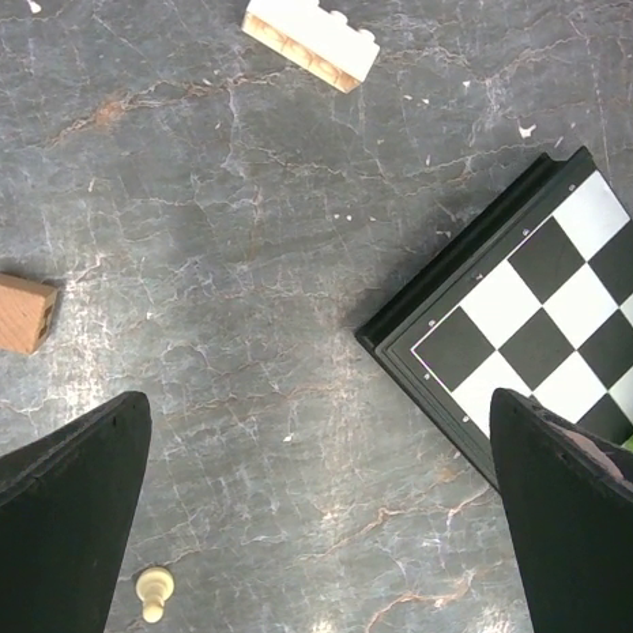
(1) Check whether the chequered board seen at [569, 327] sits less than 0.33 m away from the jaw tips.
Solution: yes
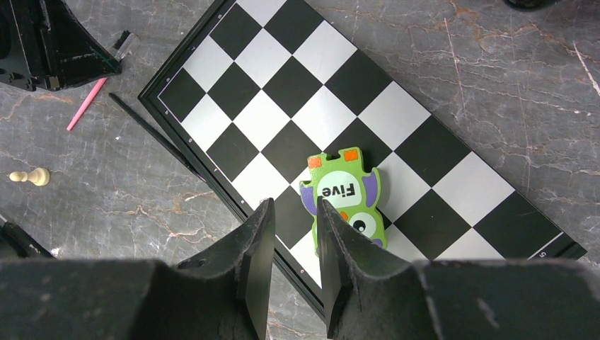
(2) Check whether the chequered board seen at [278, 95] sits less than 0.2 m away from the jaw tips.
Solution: yes
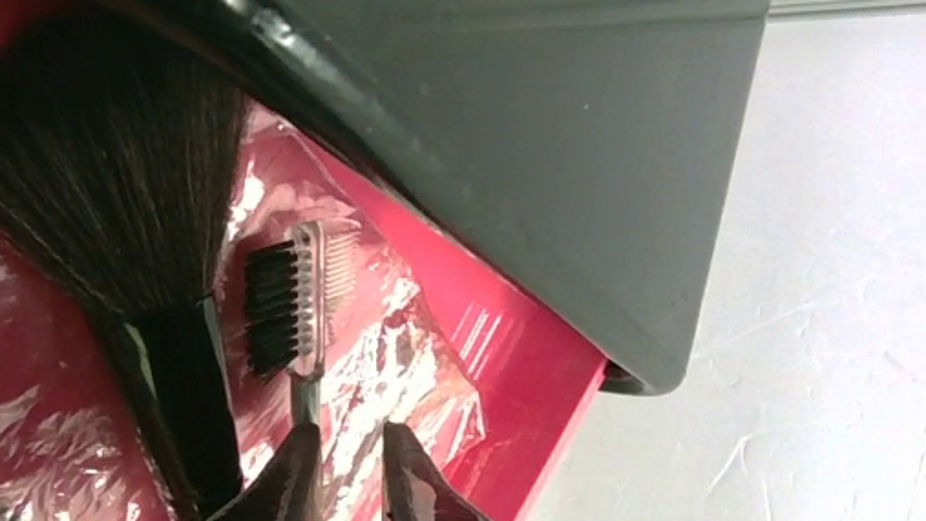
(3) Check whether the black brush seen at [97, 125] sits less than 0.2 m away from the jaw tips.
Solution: yes
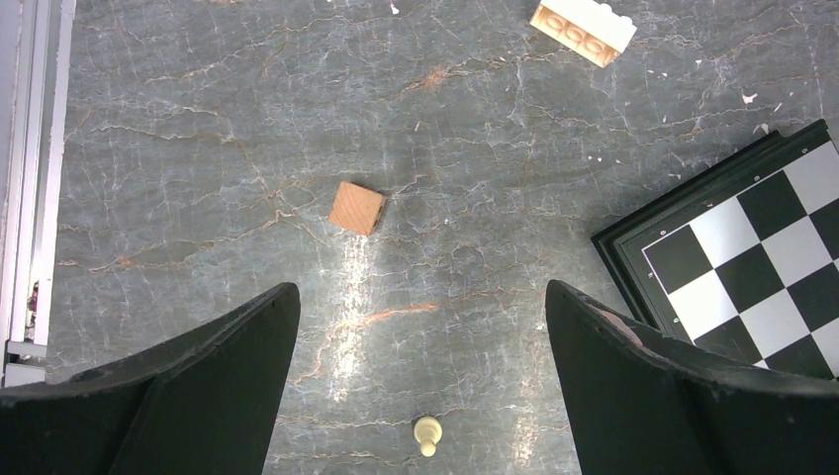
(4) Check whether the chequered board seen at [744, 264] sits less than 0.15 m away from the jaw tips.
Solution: no
